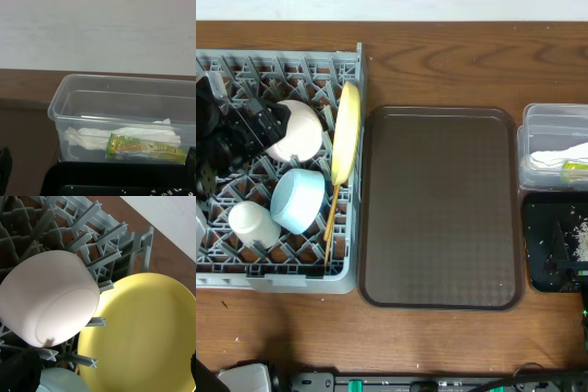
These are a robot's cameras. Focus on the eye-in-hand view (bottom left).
the spot at (78, 336)/the white bowl located at (44, 297) closer to camera: white bowl located at (44, 297)
shallower of the spot at (153, 256) and the spot at (155, 274): spot at (155, 274)
which nearer the plate located at (153, 327) or the spot at (44, 299): spot at (44, 299)
the spot at (44, 246) camera distance (cm): 28.7
the spot at (138, 223) range from camera (cm): 45.1
true distance the white bowl located at (44, 297) to the plate located at (153, 327) (cm): 15.0
depth to the spot at (122, 357) (cm): 24.9
